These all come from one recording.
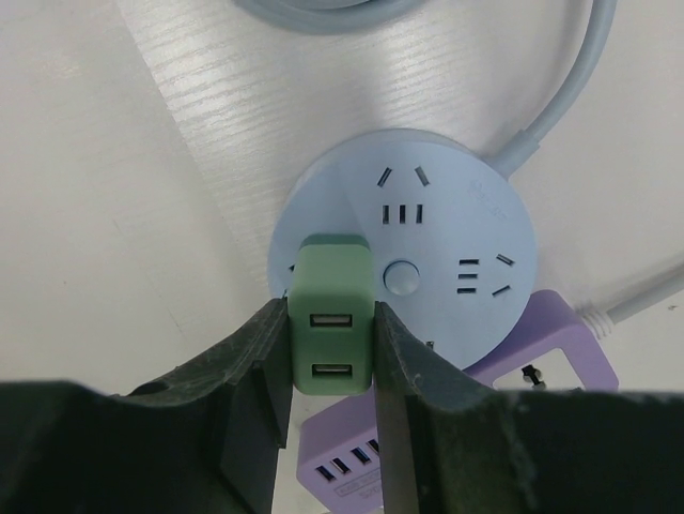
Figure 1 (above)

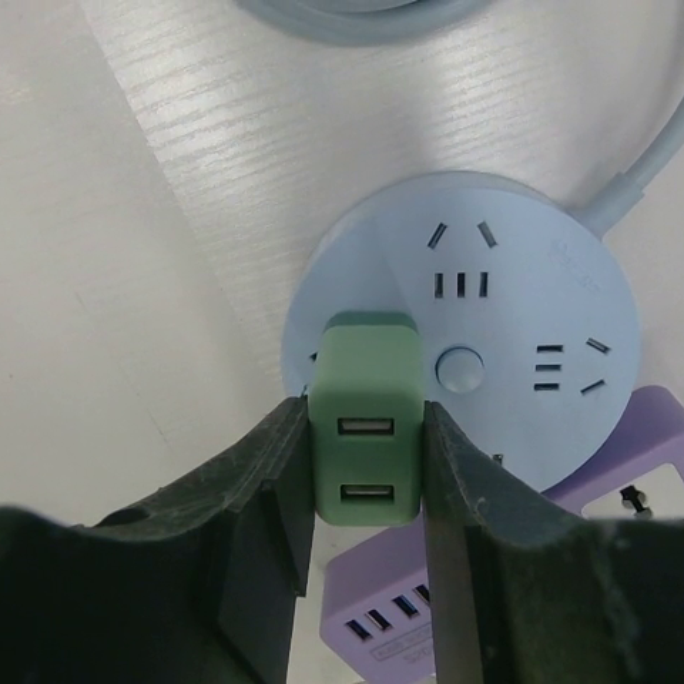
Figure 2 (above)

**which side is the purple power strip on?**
right

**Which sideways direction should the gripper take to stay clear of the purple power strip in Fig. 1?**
left

